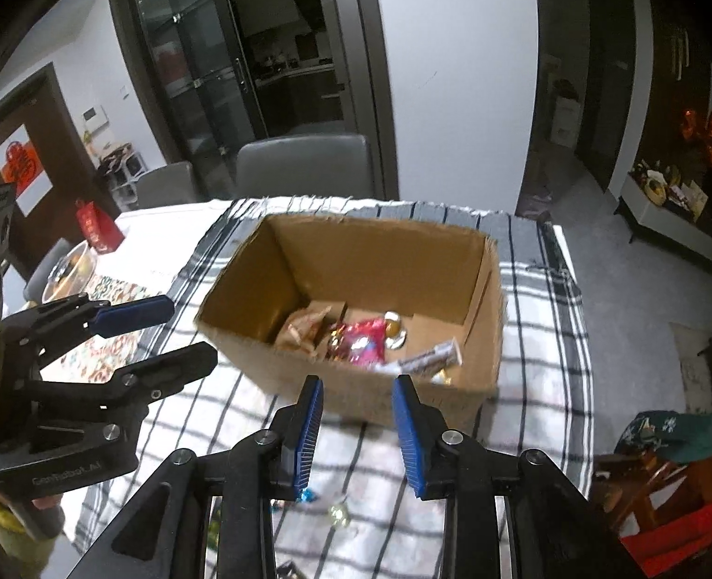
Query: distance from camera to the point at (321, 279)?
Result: I'd say 352 millimeters.
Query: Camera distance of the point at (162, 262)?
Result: I'd say 551 millimeters.
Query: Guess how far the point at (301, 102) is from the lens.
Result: 2865 millimeters from the camera.
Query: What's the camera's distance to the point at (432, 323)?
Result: That's 342 millimeters.
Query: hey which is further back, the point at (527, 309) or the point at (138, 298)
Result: Looks like the point at (138, 298).
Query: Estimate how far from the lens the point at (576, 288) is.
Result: Maybe 344 millimeters.
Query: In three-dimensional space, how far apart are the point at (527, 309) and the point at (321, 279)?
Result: 281 millimeters
